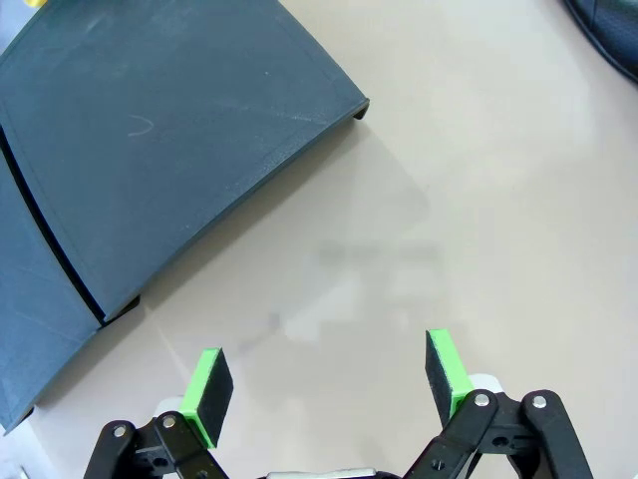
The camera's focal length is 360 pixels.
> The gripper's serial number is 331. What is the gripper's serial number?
The gripper's serial number is 331.
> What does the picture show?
A two-fingered gripper with green and black tips is above a pale, shiny surface, with large dark blue-grey panels at the upper left and part of a black object at the upper right.
> Relative to the camera, is the spot at 486,141 nearer than the spot at 280,87? Yes or no?
no
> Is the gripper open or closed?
Open
> What distance separates the spot near 170,131 from the camera?
19.6 cm
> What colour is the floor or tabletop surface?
Pale beige
